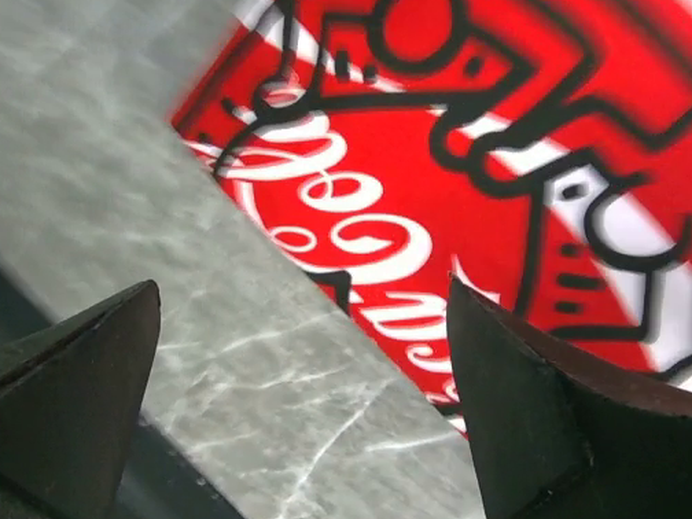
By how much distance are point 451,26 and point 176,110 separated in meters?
0.15

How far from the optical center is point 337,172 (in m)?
0.24

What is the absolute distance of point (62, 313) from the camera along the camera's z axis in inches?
13.70

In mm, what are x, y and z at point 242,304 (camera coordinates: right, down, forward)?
(-58, 25, 303)

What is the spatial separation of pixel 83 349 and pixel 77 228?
25.2cm

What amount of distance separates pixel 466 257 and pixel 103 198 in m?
0.21

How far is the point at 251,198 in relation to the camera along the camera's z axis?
0.26 m

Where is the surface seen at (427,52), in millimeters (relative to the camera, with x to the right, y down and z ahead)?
(33, -83, 213)

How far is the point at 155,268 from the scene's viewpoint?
314mm

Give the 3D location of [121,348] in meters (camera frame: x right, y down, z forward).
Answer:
(-0.051, 0.020, 0.122)

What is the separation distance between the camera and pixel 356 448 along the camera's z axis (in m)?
0.31

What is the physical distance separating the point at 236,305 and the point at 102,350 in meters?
0.19

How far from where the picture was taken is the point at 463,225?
0.751 ft

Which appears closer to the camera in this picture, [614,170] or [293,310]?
[614,170]

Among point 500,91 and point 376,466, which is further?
point 376,466

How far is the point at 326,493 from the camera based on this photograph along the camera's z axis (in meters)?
0.32

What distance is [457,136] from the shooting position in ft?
0.72

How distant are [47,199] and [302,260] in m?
0.18

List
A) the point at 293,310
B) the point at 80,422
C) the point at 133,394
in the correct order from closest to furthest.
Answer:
the point at 80,422 < the point at 133,394 < the point at 293,310

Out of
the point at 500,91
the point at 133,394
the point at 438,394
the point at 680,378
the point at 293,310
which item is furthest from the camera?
the point at 293,310

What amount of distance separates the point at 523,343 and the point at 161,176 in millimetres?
244

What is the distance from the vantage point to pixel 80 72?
291mm

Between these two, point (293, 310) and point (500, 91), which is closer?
point (500, 91)
